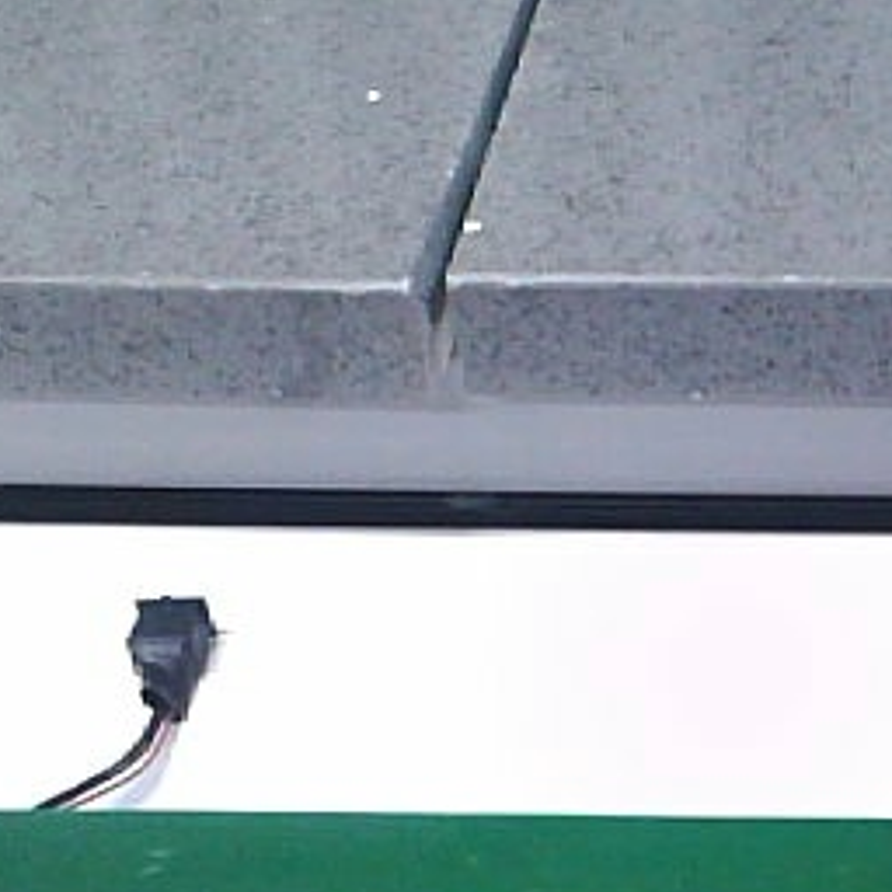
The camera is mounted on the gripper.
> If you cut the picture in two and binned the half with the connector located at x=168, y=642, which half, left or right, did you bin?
Left.
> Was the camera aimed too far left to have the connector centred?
No.
